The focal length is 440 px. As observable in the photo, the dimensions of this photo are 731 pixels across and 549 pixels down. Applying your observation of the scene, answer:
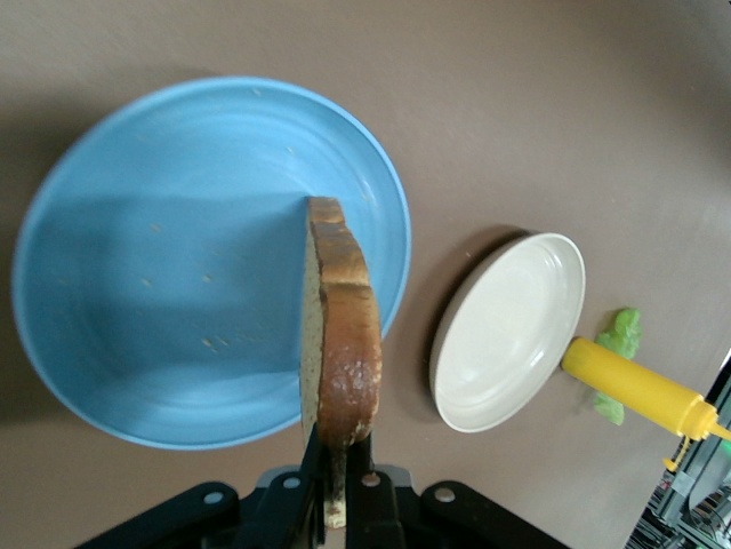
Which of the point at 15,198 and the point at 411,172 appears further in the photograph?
the point at 411,172

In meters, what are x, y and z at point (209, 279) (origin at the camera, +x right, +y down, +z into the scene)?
(-0.083, 0.000, 0.230)

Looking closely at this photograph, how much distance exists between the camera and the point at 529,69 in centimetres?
32.0

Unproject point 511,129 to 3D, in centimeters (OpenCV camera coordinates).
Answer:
(10.7, -11.3, 33.3)

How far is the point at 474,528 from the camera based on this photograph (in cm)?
9.6

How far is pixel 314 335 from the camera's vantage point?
17.1 centimetres

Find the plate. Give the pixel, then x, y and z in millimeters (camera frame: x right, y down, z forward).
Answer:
(150, 287), at (-106, 4, 213)

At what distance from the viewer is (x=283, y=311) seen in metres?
0.27

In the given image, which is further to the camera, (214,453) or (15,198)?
(214,453)

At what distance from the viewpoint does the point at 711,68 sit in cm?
48.0

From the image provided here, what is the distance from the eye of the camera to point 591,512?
901 millimetres

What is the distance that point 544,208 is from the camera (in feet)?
1.30

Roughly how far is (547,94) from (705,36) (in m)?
0.25

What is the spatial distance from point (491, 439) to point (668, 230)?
36.4cm

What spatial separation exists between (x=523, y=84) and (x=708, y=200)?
18.99 inches

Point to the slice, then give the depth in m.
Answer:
(340, 344), 0.145 m

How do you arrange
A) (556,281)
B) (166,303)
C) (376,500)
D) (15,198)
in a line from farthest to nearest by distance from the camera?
(556,281)
(166,303)
(15,198)
(376,500)

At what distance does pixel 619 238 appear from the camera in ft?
1.66

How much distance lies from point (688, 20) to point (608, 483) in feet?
2.73
